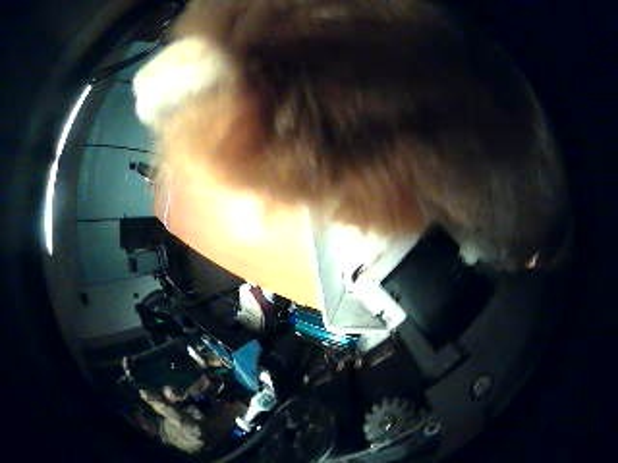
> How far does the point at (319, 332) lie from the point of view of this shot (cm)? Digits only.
45.7
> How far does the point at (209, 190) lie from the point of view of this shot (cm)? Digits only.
65.7
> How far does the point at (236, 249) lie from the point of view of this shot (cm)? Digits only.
55.5
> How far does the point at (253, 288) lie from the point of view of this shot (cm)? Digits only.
116.3
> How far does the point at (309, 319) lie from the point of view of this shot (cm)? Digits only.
47.8
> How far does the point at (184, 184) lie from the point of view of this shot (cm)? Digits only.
84.5
